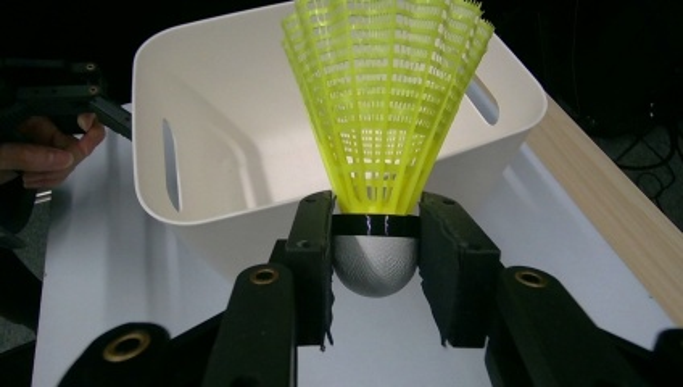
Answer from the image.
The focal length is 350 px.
How far back from the lens is pixel (131, 266)?
323 mm.
Roughly how much farther back than pixel (455, 166) is pixel (66, 163)?
61 mm.
Which one's nearer, pixel (298, 245) or pixel (266, 126)?
Pixel (298, 245).
